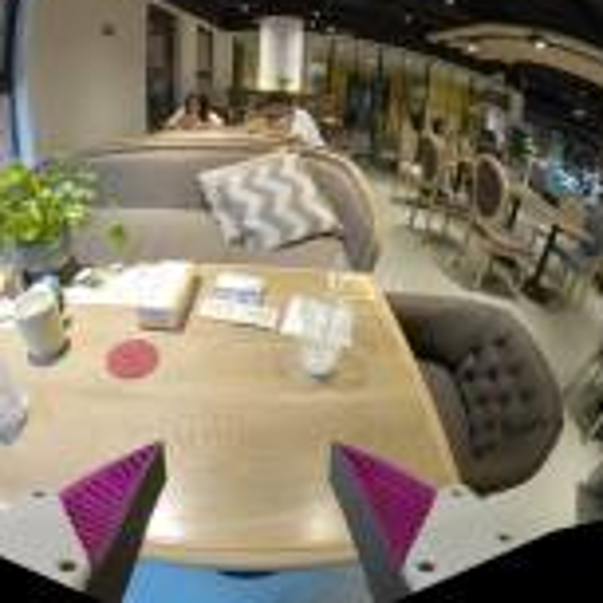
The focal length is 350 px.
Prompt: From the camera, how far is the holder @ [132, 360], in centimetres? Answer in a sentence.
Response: Its depth is about 50.0cm.

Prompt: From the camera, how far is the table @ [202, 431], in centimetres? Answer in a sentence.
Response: Its depth is about 42.2cm.

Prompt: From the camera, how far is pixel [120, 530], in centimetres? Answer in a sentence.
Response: Its depth is about 7.5cm.

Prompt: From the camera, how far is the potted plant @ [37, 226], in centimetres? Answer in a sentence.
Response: Its depth is about 53.0cm.

